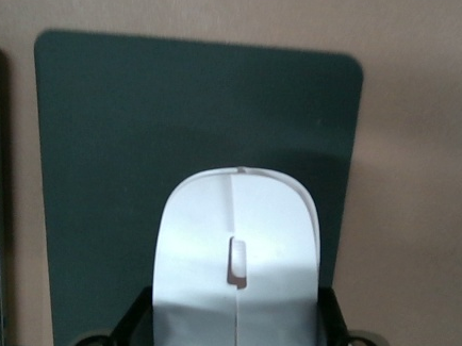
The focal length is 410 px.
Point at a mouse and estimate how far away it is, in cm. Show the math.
Position in the image: (236, 262)
Endpoints: (153, 291), (317, 291)
Apparent span = 317 − 153 = 164 px
Real span ≈ 5.4 cm
Distance from the camera = focal length × real span ÷ apparent span = 410 × 5.4 ÷ 164 = 13.5 cm
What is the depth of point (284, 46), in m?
0.19
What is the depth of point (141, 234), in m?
0.23
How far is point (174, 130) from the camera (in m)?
0.21
